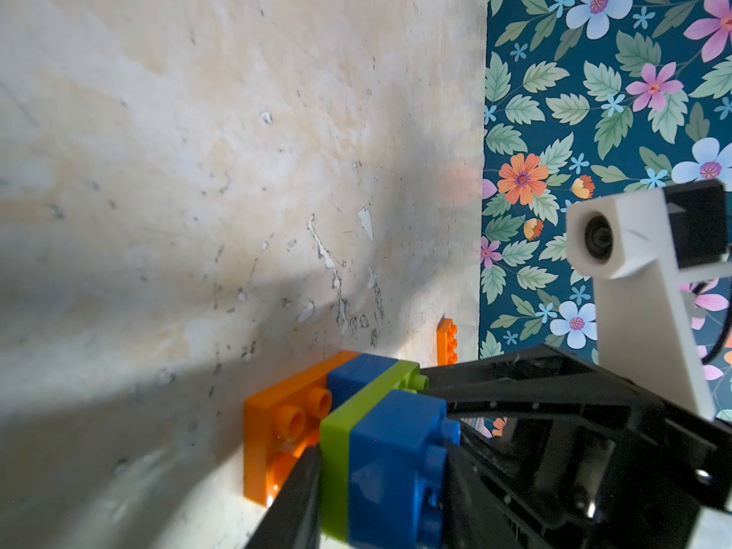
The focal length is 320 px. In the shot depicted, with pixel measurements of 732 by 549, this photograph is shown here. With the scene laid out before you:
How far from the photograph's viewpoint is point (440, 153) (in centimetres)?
29.9

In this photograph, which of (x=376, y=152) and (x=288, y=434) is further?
(x=376, y=152)

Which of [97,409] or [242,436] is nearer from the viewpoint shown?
[97,409]

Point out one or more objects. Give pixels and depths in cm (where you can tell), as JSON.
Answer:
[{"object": "blue brick", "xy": [365, 376]}, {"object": "orange brick", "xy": [285, 428], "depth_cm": 9.7}]

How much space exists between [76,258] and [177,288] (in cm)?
2.1

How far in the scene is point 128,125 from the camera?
7.2 centimetres

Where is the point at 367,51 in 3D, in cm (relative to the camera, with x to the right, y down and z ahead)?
(0.1, -10.7, 16.5)

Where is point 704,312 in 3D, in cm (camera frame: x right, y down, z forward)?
(58.1, 6.1, 50.7)

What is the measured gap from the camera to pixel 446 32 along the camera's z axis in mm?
301

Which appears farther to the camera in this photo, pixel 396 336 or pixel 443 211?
pixel 443 211

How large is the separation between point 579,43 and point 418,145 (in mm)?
523

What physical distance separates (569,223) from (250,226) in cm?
12.2

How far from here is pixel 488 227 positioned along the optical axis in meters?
0.661

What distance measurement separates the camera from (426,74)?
25.2cm

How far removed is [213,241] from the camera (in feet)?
0.298

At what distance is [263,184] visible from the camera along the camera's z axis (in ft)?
0.348

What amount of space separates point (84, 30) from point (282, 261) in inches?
2.70

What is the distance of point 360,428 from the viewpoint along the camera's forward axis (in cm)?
8.1
